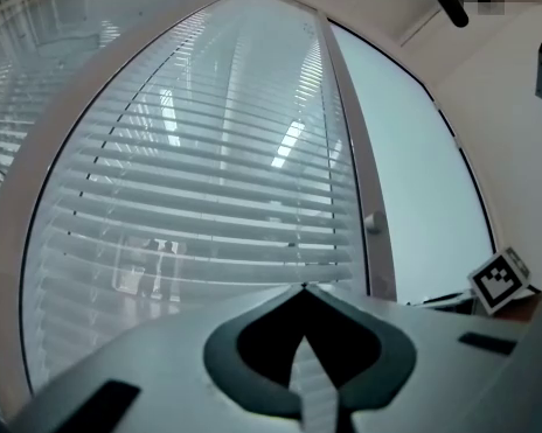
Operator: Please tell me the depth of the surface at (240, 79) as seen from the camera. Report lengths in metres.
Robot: About 0.26 m.
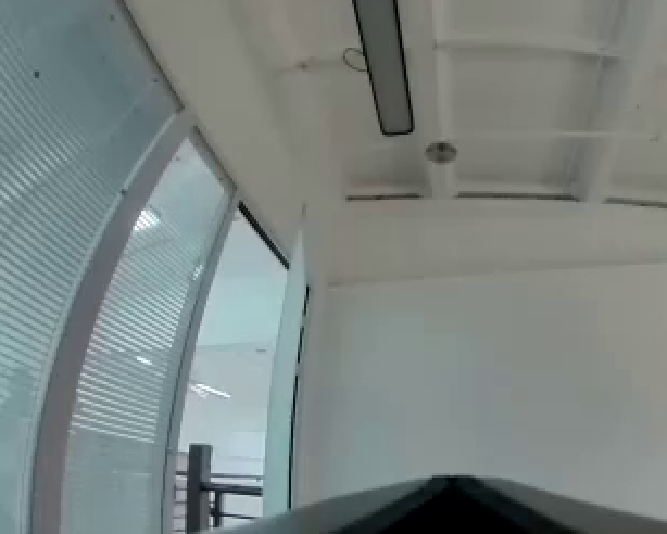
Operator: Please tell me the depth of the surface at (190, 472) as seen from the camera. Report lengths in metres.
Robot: About 2.46 m.
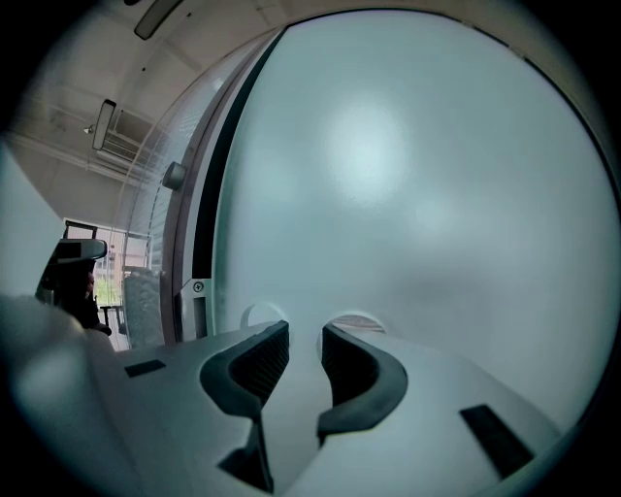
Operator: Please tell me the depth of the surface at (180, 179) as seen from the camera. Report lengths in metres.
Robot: About 0.13 m.
